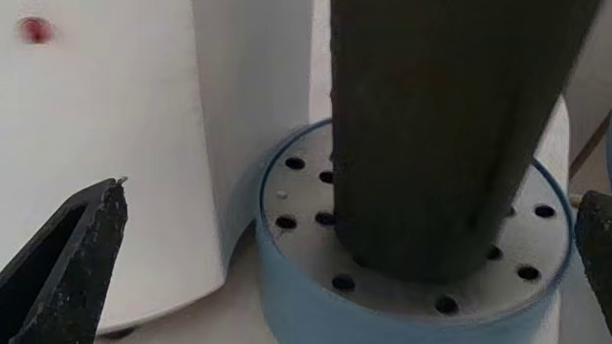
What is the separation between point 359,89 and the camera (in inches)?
7.65

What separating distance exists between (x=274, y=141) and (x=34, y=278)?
0.19 meters

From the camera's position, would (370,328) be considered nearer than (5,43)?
No

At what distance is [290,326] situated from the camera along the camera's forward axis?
0.25 meters

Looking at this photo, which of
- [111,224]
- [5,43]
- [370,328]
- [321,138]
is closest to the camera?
[111,224]

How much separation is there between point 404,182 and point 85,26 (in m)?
0.11

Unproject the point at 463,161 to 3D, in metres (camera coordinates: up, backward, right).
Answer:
(0.003, -0.195, 0.048)

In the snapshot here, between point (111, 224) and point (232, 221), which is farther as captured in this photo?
point (232, 221)

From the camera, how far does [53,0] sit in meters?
0.17

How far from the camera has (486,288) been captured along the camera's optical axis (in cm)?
22.7

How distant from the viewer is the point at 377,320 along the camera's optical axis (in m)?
0.22

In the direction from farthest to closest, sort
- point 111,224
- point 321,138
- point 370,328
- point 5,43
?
point 321,138 > point 370,328 > point 5,43 > point 111,224

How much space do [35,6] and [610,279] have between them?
0.16 meters

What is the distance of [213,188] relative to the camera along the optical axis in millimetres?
243

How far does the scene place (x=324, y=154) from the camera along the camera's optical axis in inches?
11.36

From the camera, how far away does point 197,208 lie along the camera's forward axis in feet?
0.80

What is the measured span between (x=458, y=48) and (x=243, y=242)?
17.4 centimetres

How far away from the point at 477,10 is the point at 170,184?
4.88 inches

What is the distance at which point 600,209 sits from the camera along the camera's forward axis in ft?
0.40

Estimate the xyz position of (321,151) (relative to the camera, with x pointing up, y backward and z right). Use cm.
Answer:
(0.9, -29.1, 0.7)

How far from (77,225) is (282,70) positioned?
169 mm

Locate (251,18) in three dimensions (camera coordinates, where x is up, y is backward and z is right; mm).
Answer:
(56, -235, -20)

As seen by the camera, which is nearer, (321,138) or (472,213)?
(472,213)
